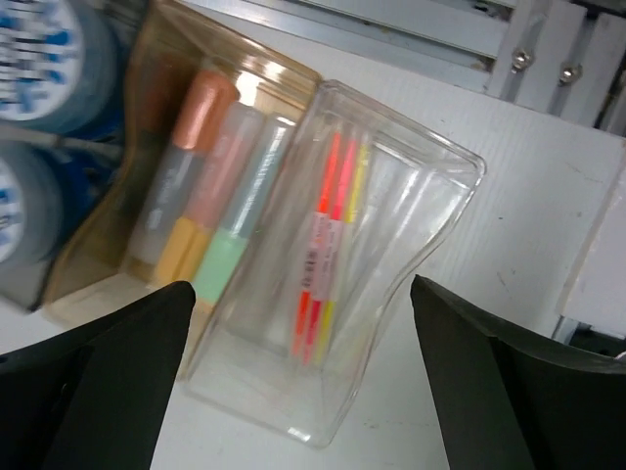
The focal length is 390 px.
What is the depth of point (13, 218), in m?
0.168
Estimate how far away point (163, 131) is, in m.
0.215
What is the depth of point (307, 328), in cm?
24.4
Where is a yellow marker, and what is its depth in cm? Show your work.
Pixel: (362, 165)
Opposite edges: (318, 365), (367, 144)
Size in pixels = √((367 - 318)² + (365 - 144)²) = 226 px
Actual size ≈ 14.4 cm
Distance from the camera = focal length × actual size / size in pixels = 390 × 14.4 / 226 = 24.8 cm
